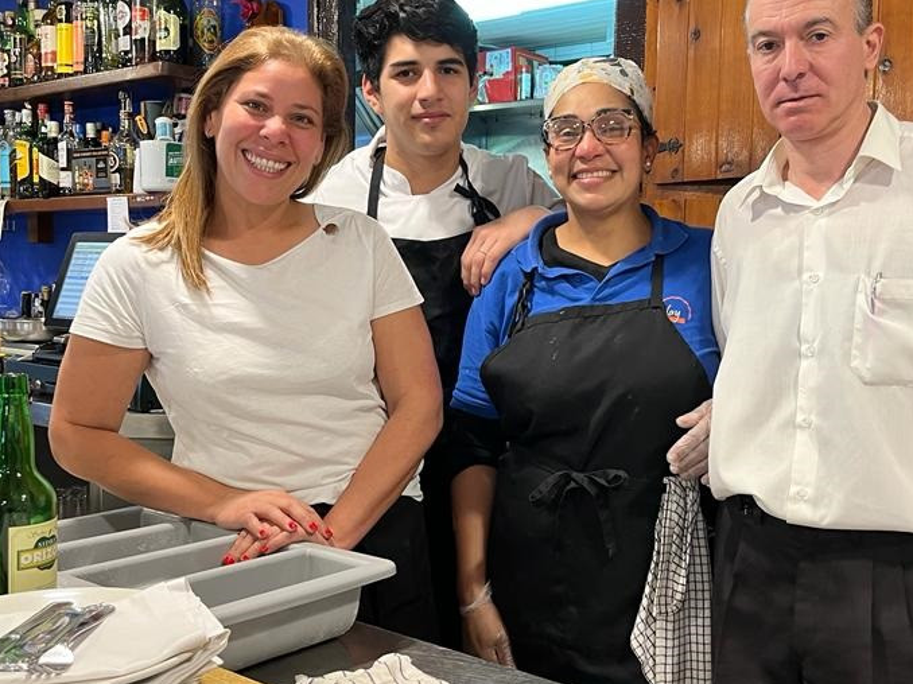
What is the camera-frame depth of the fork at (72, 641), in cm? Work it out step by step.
Opposite edges: (108, 604), (42, 673)
Actual span parallel to the image plane ≈ 9.3 cm
Apparent span = √((108 − 42)² + (673 − 604)²) = 95 px
Focal length ≈ 1070 px
Distance from the camera = focal length × actual span / apparent span = 1070 × 9.3 / 95 = 104.7 cm
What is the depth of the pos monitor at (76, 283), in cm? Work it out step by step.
Opposite edges: (106, 232), (52, 332)
Actual span parallel to the image plane ≈ 43.7 cm
Apparent span = √((106 − 52)² + (332 − 232)²) = 114 px
Distance from the camera = focal length × actual span / apparent span = 1070 × 43.7 / 114 = 410.2 cm
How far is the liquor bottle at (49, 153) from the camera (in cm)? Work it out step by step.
Opposite edges: (46, 119), (49, 196)
Actual span parallel to the image plane ≈ 34.1 cm
Apparent span = √((49 − 46)² + (196 − 119)²) = 77 px
Distance from the camera = focal length × actual span / apparent span = 1070 × 34.1 / 77 = 473.9 cm
